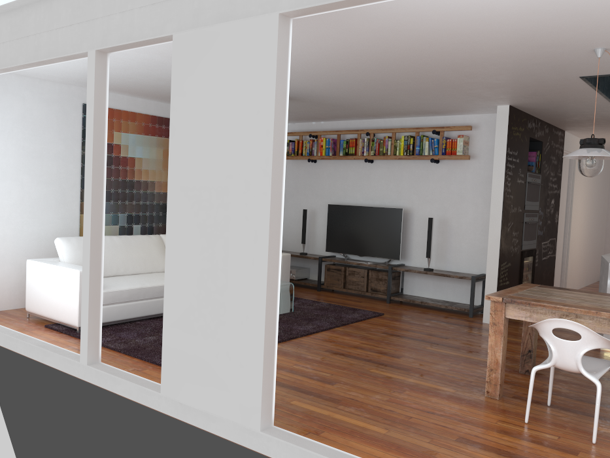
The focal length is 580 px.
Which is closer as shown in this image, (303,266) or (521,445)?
(521,445)

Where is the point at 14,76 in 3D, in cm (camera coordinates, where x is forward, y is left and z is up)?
(610, 306, 160)

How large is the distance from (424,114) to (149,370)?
489cm

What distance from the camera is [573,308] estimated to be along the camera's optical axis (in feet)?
12.4

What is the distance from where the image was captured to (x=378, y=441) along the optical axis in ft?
10.8

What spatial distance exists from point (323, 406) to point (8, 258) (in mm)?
4147

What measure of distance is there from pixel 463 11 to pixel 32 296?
4779mm

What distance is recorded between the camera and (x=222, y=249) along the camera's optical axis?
3092 mm

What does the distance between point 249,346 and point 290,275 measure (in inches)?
226

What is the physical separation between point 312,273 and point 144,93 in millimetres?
3671

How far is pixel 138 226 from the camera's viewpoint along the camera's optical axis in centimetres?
746

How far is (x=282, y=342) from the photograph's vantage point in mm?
5413

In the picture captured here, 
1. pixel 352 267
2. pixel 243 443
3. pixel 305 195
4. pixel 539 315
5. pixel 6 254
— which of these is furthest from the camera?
pixel 305 195

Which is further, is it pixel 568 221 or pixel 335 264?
pixel 568 221

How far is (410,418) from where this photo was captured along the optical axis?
145 inches

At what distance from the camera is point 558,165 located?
836 cm

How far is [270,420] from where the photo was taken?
301cm

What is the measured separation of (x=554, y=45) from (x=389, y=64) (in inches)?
51.6

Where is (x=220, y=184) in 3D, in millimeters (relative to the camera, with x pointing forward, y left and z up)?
(3094, 450, 235)

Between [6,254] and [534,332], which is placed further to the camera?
[6,254]

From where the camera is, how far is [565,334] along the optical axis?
6.35 meters

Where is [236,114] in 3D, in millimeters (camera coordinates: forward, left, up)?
(3016, 357, 593)

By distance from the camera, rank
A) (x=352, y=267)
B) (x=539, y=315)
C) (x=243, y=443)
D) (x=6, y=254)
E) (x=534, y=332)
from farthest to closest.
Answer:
(x=352, y=267)
(x=6, y=254)
(x=534, y=332)
(x=539, y=315)
(x=243, y=443)
